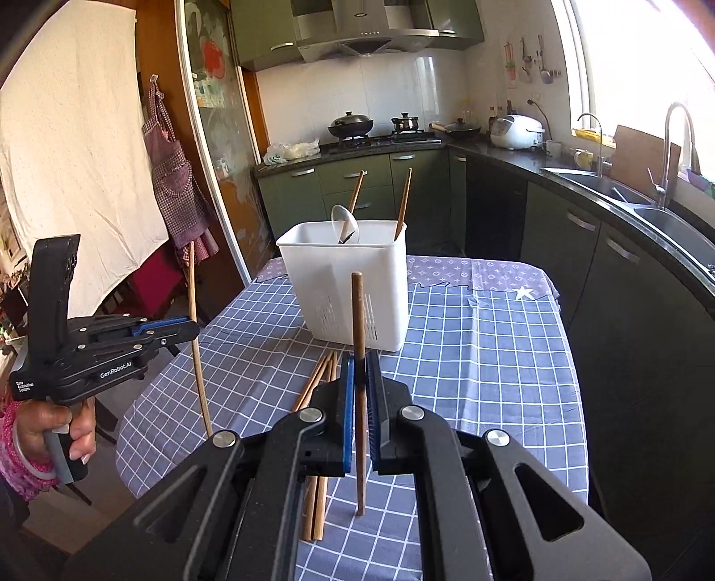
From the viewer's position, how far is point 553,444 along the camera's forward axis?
0.20 m

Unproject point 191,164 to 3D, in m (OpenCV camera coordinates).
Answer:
(-0.773, -0.619, 1.029)

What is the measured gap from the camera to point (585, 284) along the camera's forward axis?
2.057 feet

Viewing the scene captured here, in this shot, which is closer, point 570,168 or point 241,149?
point 570,168

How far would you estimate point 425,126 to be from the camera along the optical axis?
189.6 cm

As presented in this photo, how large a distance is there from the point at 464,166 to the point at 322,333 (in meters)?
1.46

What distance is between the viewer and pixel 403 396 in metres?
0.09

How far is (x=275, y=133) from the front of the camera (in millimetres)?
1902

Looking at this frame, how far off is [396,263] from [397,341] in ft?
0.37

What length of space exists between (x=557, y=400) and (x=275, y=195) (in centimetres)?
183.8

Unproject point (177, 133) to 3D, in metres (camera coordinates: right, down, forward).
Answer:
(-0.848, -0.768, 0.939)

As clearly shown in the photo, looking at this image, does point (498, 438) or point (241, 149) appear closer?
point (498, 438)

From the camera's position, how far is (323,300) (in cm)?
33.7

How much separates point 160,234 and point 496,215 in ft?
5.36

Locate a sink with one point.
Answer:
[626,191]

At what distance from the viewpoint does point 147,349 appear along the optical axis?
0.498 feet

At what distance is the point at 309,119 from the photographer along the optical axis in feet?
6.09
